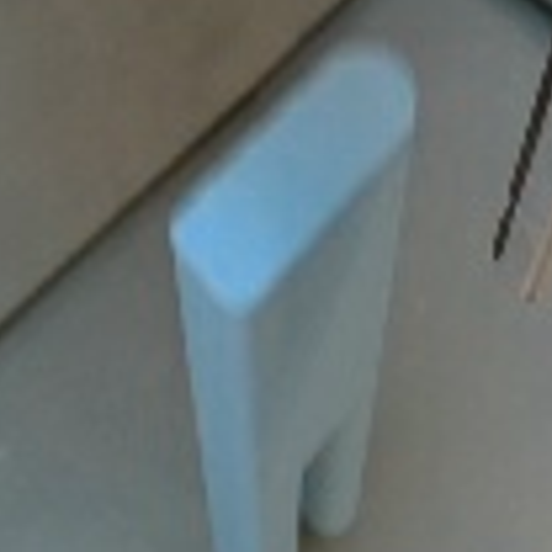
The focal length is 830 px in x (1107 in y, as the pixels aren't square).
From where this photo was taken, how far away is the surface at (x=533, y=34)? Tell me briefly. About 37.3cm from the camera.
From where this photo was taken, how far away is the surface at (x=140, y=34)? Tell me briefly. About 32.2cm from the camera.
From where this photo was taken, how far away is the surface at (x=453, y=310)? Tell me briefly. About 31.4cm from the camera.
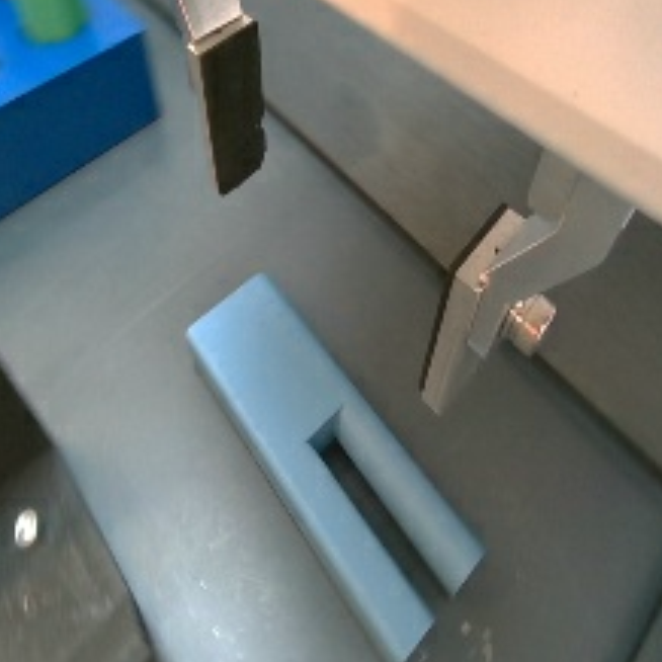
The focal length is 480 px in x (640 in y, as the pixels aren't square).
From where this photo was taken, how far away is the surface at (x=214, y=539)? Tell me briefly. About 20.6cm from the camera.
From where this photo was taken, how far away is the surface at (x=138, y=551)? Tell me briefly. About 20.2cm from the camera.
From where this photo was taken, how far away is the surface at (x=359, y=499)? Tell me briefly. About 21.8cm from the camera.
